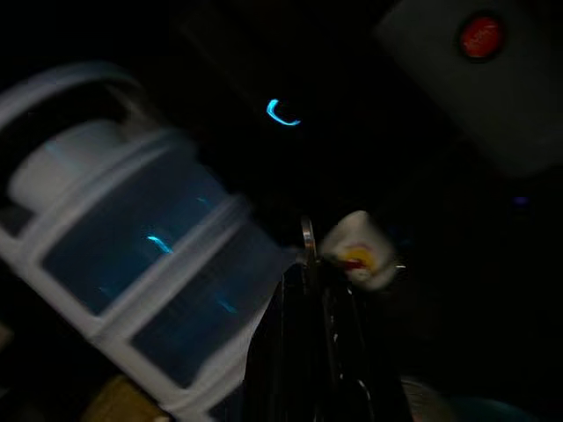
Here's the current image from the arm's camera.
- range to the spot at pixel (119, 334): 14.4 inches
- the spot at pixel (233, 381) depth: 14.6 inches
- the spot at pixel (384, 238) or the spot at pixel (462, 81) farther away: the spot at pixel (384, 238)
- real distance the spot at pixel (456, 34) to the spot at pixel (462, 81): 1.9 inches
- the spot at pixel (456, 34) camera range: 14.7 inches
